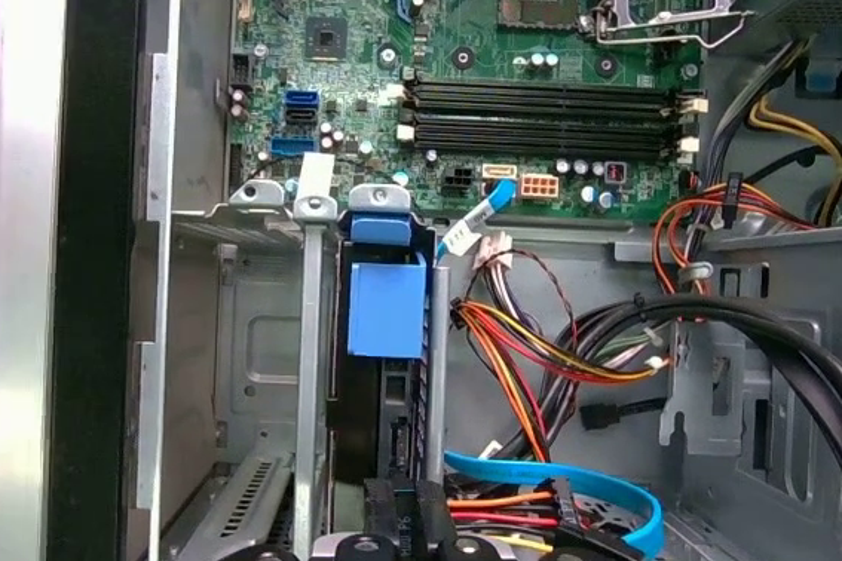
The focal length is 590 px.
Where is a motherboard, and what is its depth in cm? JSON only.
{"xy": [418, 49], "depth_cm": 30.7}
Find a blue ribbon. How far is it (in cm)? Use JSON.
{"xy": [628, 496], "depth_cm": 17.3}
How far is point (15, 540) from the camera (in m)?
0.327
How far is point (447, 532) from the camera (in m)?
0.124
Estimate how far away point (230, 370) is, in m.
0.320
